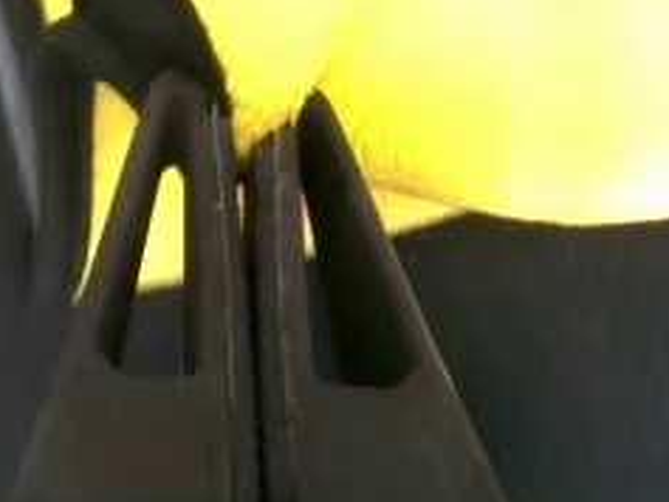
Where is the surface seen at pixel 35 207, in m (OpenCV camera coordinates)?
(-0.072, -0.010, 0.212)

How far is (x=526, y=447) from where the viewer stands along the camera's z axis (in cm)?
26.7

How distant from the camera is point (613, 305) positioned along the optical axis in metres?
0.274

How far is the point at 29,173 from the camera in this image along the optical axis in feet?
0.692

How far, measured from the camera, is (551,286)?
0.874ft

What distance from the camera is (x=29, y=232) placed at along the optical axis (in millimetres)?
212

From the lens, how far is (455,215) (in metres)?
0.254

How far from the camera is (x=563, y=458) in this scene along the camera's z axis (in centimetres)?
27.1

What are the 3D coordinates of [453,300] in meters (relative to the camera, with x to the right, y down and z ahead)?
(0.030, 0.013, 0.256)

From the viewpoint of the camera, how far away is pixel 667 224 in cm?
27.8

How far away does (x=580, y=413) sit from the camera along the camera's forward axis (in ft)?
0.893
